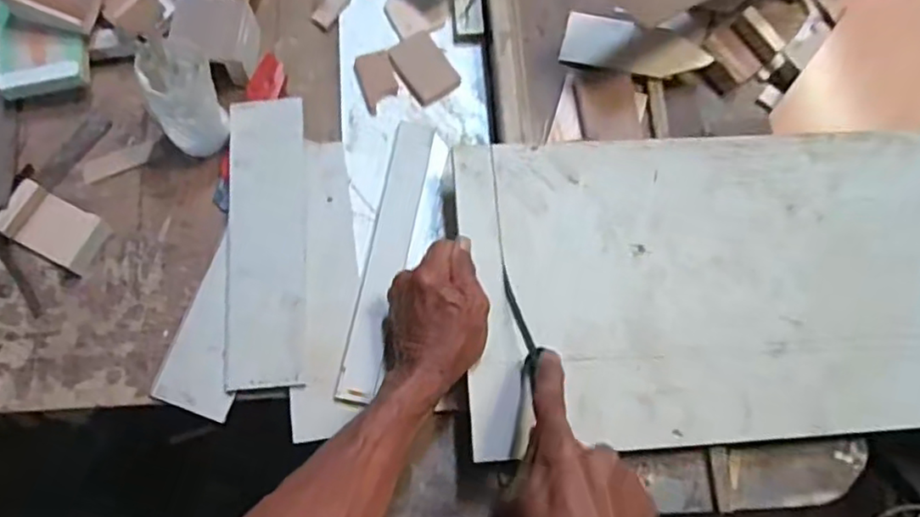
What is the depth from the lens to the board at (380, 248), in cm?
55.4
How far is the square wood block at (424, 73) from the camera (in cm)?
60.0
